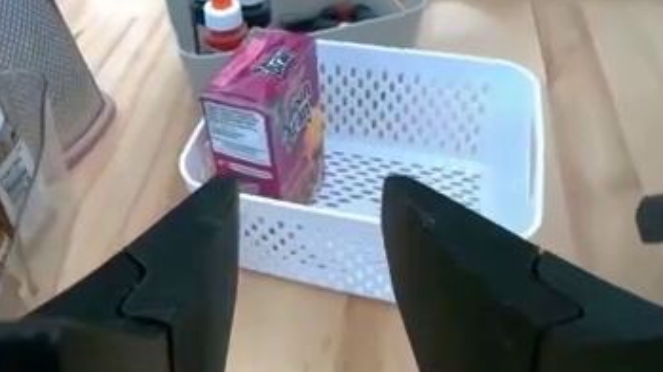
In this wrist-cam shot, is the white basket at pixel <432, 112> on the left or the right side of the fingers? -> Right.
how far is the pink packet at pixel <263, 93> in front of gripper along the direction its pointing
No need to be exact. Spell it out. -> Twenty-one centimetres.
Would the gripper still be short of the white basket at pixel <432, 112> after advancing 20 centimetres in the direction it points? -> Yes.
